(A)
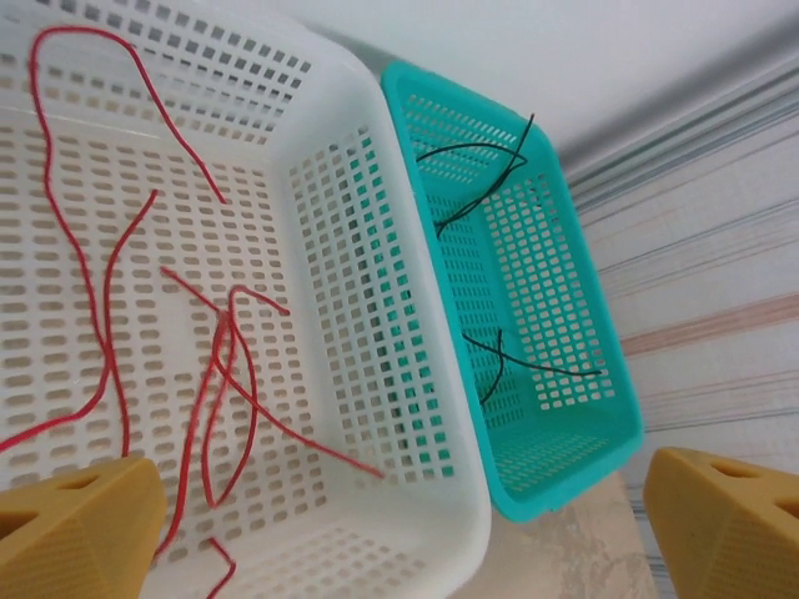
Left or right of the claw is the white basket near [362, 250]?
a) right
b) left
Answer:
b
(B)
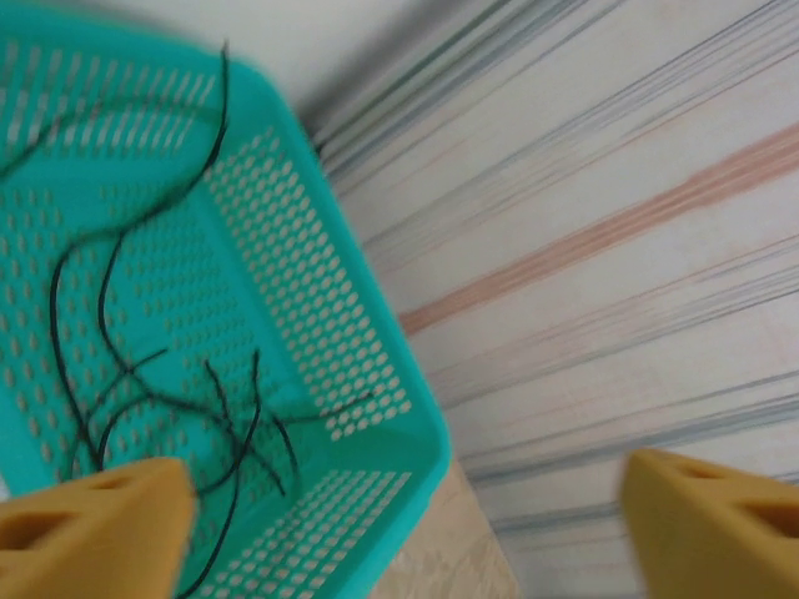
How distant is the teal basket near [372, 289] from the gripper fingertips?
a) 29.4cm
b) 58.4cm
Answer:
a
